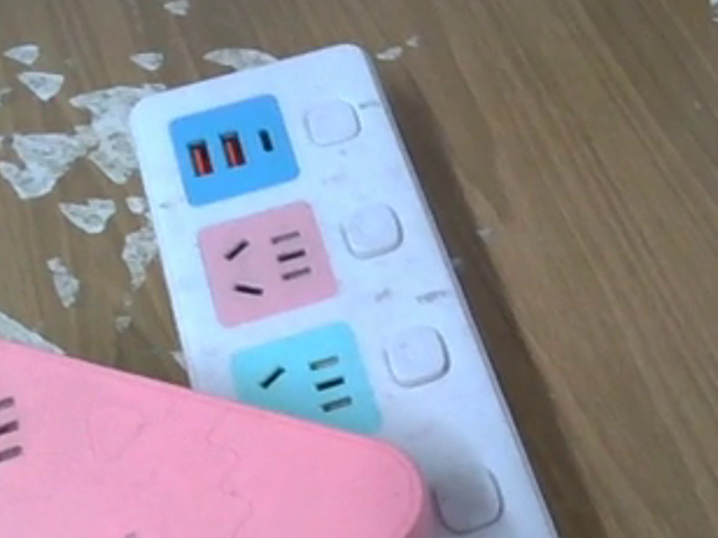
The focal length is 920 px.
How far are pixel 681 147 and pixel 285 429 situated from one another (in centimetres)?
18.2

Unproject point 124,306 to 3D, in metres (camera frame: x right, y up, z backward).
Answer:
(-0.073, -0.012, -0.296)

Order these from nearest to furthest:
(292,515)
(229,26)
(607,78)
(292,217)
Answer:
(292,515), (292,217), (607,78), (229,26)

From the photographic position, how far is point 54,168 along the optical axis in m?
0.326

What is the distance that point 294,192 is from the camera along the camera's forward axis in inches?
10.82

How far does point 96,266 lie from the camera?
0.304 metres

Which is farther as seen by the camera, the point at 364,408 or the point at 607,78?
the point at 607,78

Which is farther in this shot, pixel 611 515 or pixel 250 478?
pixel 611 515

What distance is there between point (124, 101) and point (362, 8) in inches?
3.70

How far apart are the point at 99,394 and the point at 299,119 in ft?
0.372

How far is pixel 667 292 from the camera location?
0.281 metres

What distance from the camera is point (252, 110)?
11.46 inches

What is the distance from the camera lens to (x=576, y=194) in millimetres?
303

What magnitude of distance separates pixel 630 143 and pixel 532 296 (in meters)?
0.070

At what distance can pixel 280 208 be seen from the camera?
272mm

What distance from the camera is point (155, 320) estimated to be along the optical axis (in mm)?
292

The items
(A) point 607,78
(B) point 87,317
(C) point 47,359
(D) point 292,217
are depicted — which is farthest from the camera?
(A) point 607,78

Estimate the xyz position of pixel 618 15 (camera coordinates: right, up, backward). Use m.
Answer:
(0.097, 0.094, -0.343)

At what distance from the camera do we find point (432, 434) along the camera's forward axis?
232 millimetres

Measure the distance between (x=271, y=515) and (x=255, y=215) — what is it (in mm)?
104

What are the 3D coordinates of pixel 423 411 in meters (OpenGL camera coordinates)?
(0.017, -0.037, -0.236)

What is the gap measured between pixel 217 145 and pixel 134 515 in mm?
126

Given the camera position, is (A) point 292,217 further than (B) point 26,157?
No
